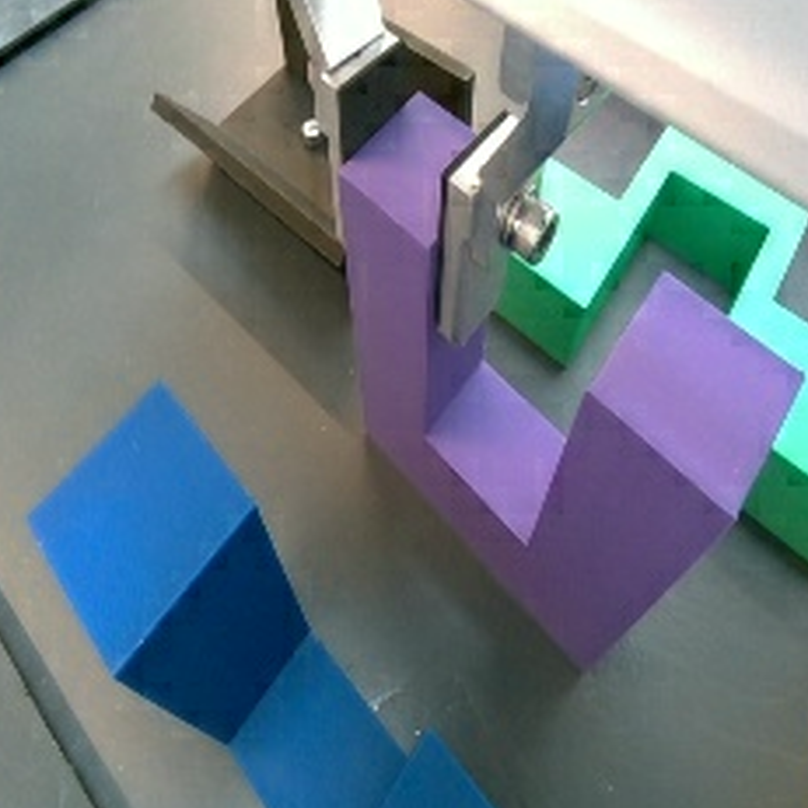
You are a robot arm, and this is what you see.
Prompt: The length of the blue block at 169,564 is what?
A) 10 centimetres
B) 6 centimetres
C) 4 centimetres
Response: B

